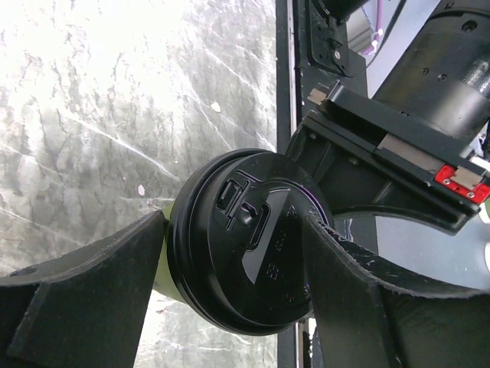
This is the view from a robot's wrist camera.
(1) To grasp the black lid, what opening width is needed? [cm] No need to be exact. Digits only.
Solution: 6
